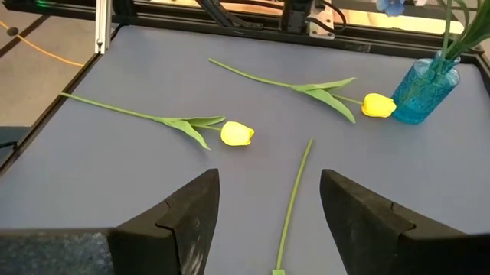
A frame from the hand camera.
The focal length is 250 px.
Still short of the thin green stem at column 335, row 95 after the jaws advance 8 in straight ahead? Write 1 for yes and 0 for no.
1
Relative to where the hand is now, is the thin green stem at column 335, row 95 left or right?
It's right for the thin green stem at column 335, row 95.
